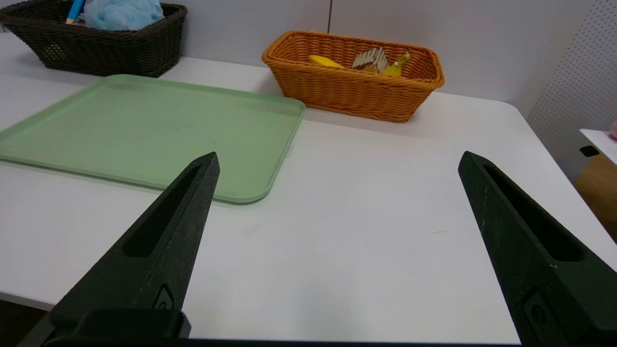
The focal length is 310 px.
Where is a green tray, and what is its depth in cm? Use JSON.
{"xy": [144, 130], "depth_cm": 45.9}
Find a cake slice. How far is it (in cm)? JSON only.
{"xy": [368, 60], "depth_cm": 55.7}
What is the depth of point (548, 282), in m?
0.075
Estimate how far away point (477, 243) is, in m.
0.338
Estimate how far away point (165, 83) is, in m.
0.577
